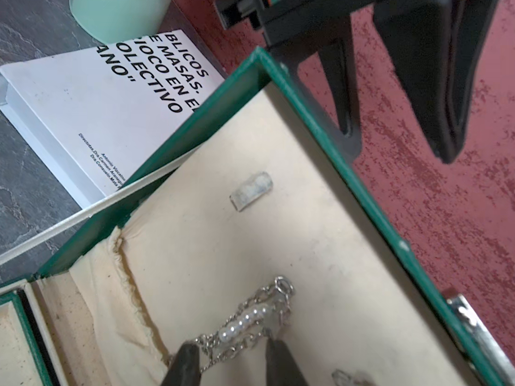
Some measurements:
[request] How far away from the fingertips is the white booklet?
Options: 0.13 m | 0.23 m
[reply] 0.23 m
